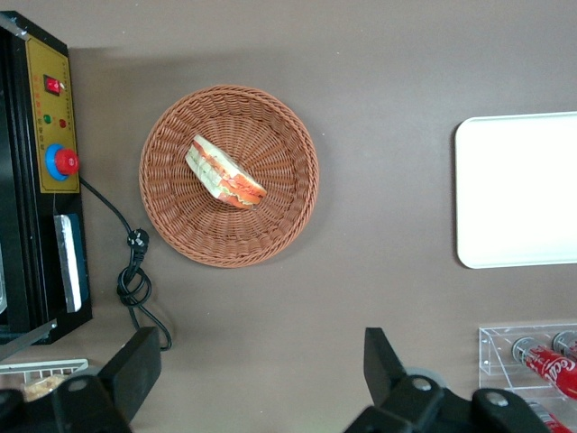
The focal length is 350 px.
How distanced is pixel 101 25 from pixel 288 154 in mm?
395

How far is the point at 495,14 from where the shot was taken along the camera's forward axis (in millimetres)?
597

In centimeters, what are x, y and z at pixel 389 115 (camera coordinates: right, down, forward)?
(17.1, -18.6, 61.0)

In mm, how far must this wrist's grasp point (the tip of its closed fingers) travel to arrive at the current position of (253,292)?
481

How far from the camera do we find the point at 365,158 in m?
0.62

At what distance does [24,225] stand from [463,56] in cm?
73.9

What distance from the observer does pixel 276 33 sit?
0.60m

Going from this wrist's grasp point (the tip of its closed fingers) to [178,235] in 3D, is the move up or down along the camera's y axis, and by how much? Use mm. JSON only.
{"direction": "up", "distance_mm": 28}

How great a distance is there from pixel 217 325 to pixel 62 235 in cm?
29.3

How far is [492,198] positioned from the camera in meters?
0.62

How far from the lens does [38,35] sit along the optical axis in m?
0.52

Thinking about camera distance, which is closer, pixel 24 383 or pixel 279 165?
pixel 279 165

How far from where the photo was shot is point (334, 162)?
0.62m

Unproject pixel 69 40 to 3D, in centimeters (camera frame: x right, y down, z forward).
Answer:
(-38.4, -31.4, 60.4)

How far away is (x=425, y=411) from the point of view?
0.09 m

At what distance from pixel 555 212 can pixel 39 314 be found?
85.7 cm

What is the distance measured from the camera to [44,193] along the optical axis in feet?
1.68

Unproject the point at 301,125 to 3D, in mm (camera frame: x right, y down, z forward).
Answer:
(17, -151, 554)

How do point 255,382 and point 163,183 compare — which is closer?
point 163,183

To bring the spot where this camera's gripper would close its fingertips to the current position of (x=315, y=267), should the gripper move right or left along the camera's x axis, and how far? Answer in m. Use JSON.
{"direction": "right", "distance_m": 0.057}

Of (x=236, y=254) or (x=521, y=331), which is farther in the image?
(x=521, y=331)

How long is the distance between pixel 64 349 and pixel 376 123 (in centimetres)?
70.4

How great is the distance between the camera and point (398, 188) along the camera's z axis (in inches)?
24.39

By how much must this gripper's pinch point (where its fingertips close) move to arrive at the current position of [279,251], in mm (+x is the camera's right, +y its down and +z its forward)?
(-7, -3, 411)

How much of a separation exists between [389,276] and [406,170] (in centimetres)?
19.1
